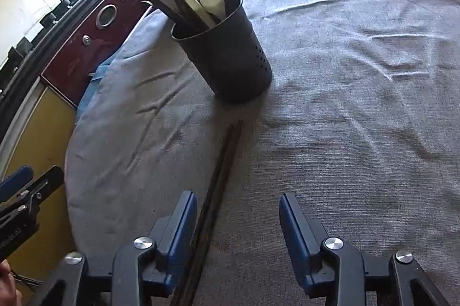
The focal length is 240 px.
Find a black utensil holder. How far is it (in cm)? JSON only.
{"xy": [227, 54], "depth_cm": 22.2}
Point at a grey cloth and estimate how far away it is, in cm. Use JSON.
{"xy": [400, 114], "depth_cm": 18.8}
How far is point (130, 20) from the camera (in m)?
0.698
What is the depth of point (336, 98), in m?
0.229
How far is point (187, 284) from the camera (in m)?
0.185
